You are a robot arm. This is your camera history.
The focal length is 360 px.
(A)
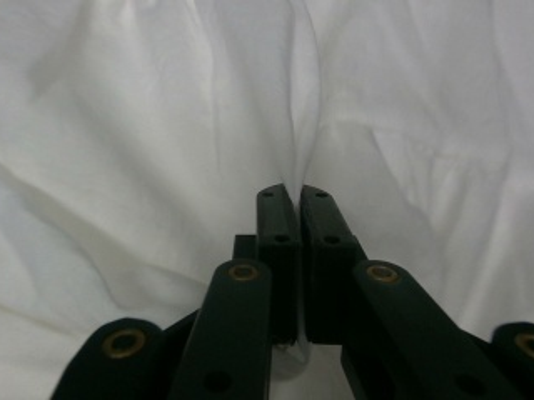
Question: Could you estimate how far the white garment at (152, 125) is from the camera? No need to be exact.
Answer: 16 centimetres

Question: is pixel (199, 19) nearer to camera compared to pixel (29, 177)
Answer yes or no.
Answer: no

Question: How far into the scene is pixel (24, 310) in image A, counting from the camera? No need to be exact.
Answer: 12 centimetres

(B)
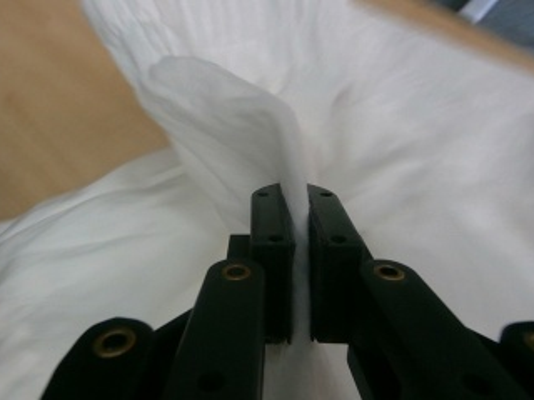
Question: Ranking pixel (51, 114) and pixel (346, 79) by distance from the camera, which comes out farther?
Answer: pixel (346, 79)

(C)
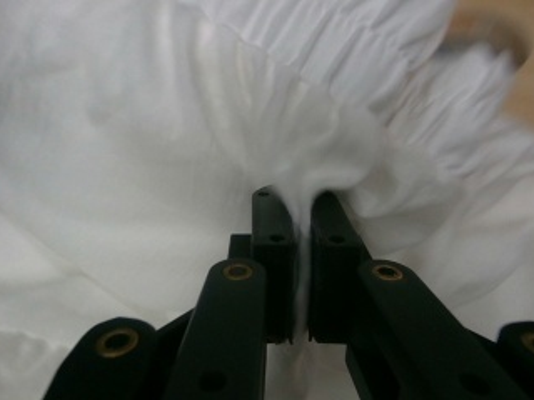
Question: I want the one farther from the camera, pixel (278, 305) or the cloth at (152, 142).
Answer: the cloth at (152, 142)

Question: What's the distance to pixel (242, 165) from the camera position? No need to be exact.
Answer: 14 centimetres

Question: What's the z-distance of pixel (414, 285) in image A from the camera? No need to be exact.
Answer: 7 centimetres

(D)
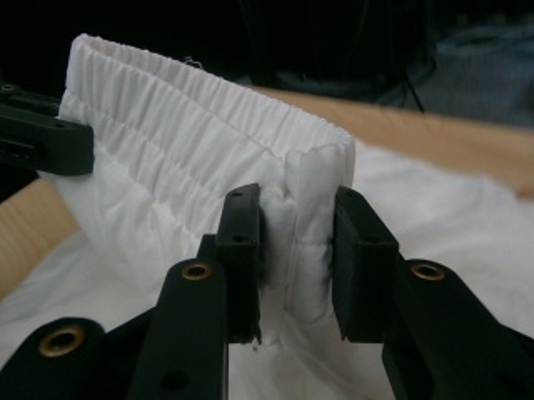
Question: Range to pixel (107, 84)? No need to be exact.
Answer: 15 centimetres

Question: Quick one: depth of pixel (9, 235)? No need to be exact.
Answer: 42 centimetres

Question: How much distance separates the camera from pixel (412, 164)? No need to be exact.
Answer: 34 centimetres

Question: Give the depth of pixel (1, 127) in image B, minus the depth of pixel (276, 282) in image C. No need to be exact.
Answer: 11 centimetres

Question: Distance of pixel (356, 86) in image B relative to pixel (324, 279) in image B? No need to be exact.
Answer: 18 centimetres

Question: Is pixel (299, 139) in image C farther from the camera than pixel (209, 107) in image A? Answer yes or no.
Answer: no

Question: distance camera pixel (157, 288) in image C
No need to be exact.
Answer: 13 centimetres

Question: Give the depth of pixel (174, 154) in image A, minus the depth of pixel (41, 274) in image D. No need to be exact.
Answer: -20 centimetres

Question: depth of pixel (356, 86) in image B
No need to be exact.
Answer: 23 centimetres

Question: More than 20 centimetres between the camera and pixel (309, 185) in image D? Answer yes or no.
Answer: no

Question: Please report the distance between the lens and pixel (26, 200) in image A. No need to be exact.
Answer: 14 centimetres

